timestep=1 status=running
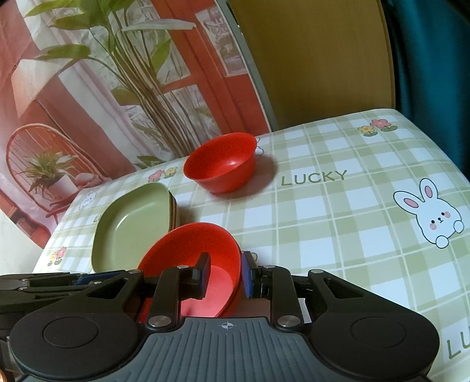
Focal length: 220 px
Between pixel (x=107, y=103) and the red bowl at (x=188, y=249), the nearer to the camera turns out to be the red bowl at (x=188, y=249).
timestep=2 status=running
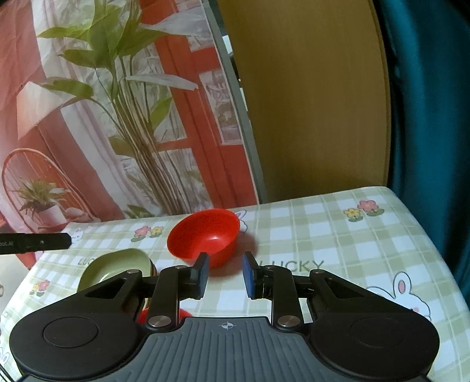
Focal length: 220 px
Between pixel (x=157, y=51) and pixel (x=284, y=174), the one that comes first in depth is pixel (x=157, y=51).
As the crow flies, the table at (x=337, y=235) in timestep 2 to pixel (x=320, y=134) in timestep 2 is 8.3 inches.
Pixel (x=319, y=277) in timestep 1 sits 3.3 inches from the camera.
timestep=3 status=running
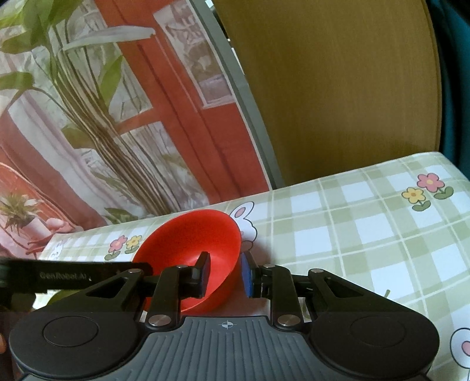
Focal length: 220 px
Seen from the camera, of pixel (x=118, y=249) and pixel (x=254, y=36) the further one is pixel (x=118, y=249).
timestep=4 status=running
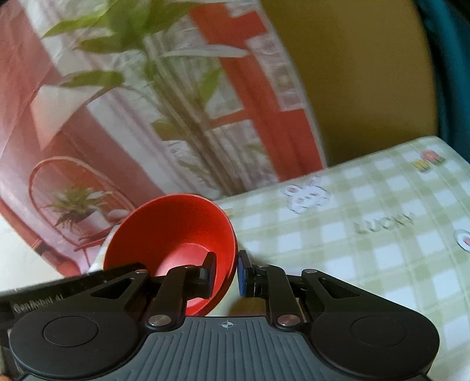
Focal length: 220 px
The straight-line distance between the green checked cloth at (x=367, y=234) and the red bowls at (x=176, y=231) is 9.6 inches.
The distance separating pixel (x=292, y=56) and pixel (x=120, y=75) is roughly 12.7 inches.
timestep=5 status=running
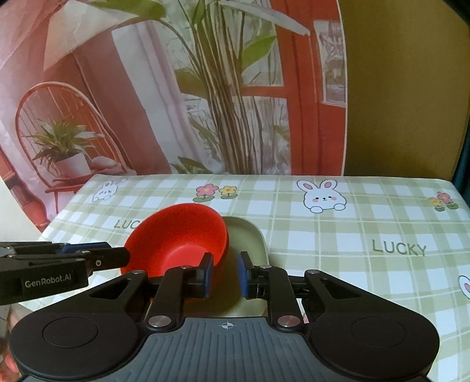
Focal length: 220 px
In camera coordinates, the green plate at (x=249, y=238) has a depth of 9.4 inches.
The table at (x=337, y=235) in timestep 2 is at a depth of 12.3 inches.
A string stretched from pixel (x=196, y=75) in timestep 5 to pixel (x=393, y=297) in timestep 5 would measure 17.4 inches.
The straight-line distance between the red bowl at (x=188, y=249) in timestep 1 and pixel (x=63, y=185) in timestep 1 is 27.8 inches.
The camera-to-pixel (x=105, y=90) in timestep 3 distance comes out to 9.7 inches.
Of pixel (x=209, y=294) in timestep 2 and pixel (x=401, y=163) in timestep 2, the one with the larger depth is pixel (x=401, y=163) in timestep 2.
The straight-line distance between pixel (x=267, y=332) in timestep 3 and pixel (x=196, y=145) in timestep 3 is 10.9 inches.
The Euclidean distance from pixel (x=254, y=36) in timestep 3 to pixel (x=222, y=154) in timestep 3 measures 6.7 inches.
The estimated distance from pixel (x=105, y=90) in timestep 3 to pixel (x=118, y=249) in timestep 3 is 9.9 inches.
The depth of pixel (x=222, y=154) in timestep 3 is 11.8 inches.
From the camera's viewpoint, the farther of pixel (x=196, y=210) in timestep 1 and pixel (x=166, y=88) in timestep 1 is pixel (x=166, y=88) in timestep 1.
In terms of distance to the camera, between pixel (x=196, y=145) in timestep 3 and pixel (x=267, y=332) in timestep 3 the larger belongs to pixel (x=196, y=145) in timestep 3.
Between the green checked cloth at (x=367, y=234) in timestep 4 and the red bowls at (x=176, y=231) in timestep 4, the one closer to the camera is the red bowls.
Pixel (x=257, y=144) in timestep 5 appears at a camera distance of 16.5 inches.
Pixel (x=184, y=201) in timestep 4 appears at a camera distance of 7.2 inches.
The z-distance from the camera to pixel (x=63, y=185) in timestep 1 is 25.2 inches.
